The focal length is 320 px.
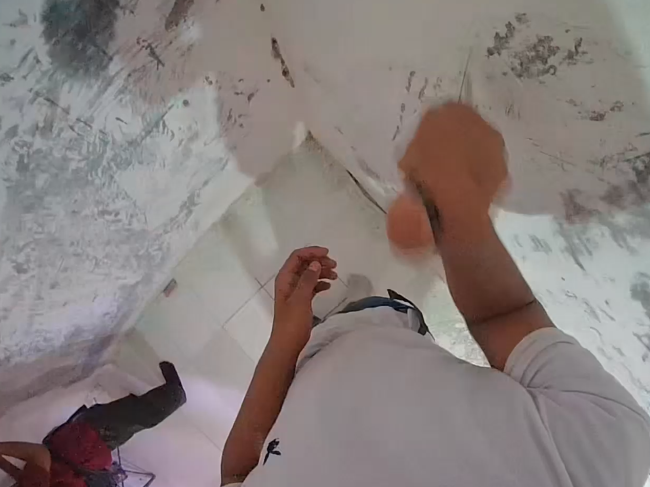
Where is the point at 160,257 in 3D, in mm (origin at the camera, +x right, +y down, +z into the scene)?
(-708, 43, 1254)

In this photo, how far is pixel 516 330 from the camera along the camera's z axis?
1.060ft

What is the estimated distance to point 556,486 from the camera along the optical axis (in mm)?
120

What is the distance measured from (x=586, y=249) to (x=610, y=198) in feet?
0.367

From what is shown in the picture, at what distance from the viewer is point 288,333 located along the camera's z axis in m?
0.402

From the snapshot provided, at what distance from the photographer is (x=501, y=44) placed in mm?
219

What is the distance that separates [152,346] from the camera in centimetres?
148.4

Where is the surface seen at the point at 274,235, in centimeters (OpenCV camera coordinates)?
(-22.7, -3.7, 144.6)

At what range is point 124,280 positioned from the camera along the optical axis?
43.05 inches

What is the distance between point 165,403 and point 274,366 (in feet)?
4.745

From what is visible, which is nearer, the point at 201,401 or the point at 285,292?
the point at 285,292

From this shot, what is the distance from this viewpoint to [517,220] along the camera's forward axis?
431 millimetres

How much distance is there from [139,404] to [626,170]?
198.0cm

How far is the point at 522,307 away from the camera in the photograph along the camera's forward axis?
0.335 meters

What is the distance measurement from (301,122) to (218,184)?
0.429 metres

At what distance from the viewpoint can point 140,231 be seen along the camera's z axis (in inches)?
38.00

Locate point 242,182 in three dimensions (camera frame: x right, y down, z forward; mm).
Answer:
(-357, -263, 1349)

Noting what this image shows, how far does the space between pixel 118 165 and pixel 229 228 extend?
2.651ft

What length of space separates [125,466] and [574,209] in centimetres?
231.7
